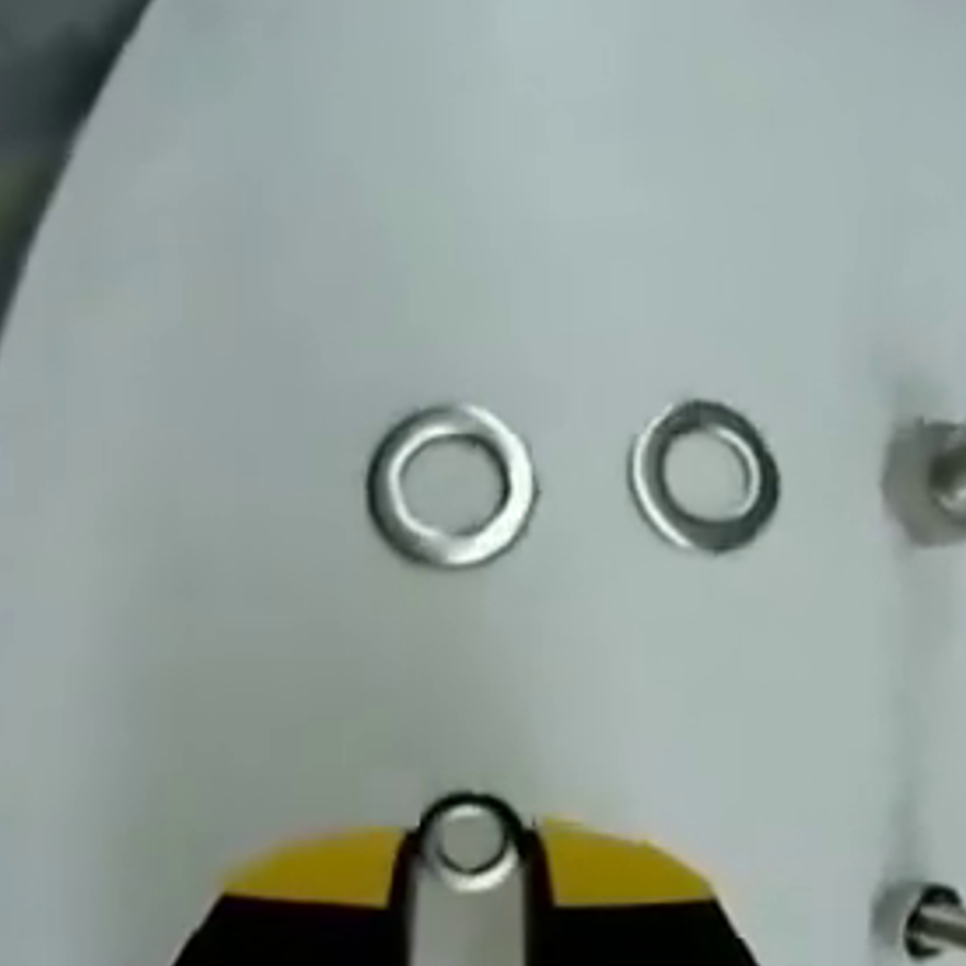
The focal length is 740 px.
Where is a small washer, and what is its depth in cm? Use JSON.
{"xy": [680, 421], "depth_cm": 16.3}
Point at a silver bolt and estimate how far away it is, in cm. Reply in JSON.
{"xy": [953, 474], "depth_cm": 14.0}
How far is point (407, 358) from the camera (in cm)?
16.7
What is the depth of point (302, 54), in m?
0.201
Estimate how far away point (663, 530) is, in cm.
15.5
